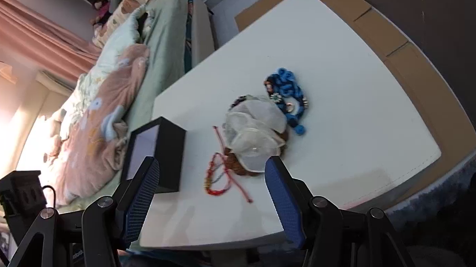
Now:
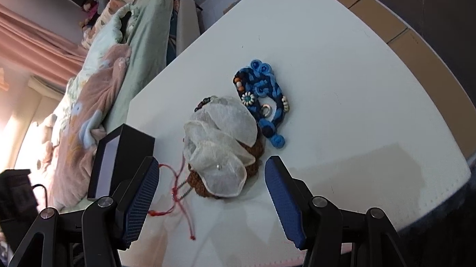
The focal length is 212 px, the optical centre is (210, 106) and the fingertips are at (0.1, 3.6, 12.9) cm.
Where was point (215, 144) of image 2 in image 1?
[256, 130]
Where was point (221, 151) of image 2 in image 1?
[260, 135]
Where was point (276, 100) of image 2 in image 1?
[298, 99]
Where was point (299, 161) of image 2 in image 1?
[317, 145]
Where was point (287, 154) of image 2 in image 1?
[306, 140]
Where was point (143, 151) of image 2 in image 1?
[177, 141]
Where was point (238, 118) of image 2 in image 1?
[272, 111]
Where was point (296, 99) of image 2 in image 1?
[313, 99]
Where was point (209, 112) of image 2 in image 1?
[248, 106]
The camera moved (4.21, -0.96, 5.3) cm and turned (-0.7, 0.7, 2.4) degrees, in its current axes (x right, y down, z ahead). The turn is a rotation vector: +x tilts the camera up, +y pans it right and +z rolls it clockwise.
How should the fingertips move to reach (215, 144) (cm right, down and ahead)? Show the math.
Match in image 1: (256, 130)
Lens distortion: small
Without the rotation = (256, 130) rotated by (0.7, -0.7, -2.4) degrees = (254, 125)
Parallax in x = 254 - 215 = 39 px
Pixels from centre = 254 - 210 = 44 px
Depth = (focal length · move right - pixels from centre · move ahead) / parallax = (212 · 4.21 - 44 · 5.3) / 39 = (892.52 - 233.2) / 39 = 659.32 / 39 = 16.9 cm
Right of the camera = (x - centre x) · depth / focal length = (215 - 210) · 16.9 / 212 = 0.4 cm
Down from the camera = (y - centre y) · depth / focal length = (144 - 106) · 16.9 / 212 = 3.0 cm
Offset = (right, down, depth) - fingertips = (0.4, 3.0, 16.9) - (0.1, 3.6, 12.9) = (0.3, -0.6, 4.0) cm
Between the fingers? no
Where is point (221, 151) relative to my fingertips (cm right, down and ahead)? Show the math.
Match in image 1: (260, 135)
Lens distortion: too large to triangulate
Estimated depth ≈ 15.9 cm
Right of the camera = (x - centre x) · depth / focal length = (221 - 210) · 15.9 / 212 = 0.8 cm
Down from the camera = (y - centre y) · depth / focal length = (151 - 106) · 15.9 / 212 = 3.4 cm
Offset = (right, down, depth) - fingertips = (0.8, 3.4, 15.9) - (0.1, 3.6, 12.9) = (0.7, -0.2, 3.0) cm
Between the fingers? no
